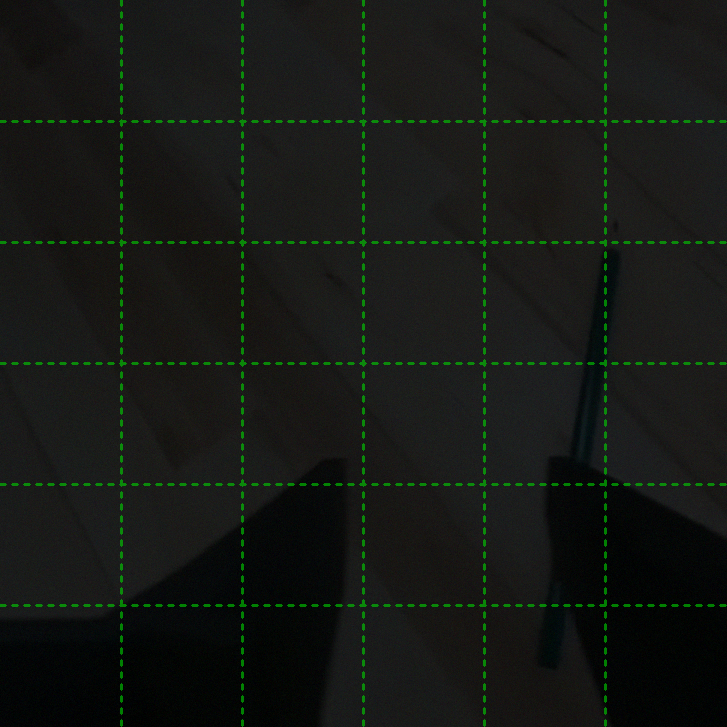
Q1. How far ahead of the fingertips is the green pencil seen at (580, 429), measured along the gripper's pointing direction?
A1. 127mm along the approach axis.

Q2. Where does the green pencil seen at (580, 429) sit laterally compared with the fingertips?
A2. Estimate: 63mm to the right.

